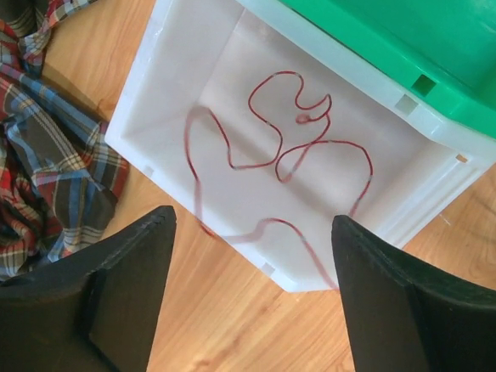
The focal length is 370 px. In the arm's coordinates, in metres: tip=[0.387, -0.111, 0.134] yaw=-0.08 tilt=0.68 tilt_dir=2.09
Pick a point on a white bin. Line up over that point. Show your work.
White bin: pixel (226, 36)
Going straight down, the gripper lands at: (325, 150)
Gap right in the image ≈ -0.069 m
Gap up in the image ≈ 0.072 m
Image right, in the arm's axes = (cos(yaw), sin(yaw)) = (cos(-0.08), sin(-0.08)) = (0.997, -0.080)
Image up, in the arm's axes = (-sin(yaw), cos(yaw)) = (0.080, 0.997)
Move = gap right × image right + gap up × image up = -0.069 × (0.997, -0.080) + 0.072 × (0.080, 0.997) = (-0.063, 0.077) m
New position = tip + move = (0.387, -0.111) + (-0.063, 0.077) = (0.324, -0.034) m
Distance to move = √((-0.063)² + 0.077²) = 0.099 m
Already lined up (within 0.02 m)? 0.099 ≥ 0.02, so no
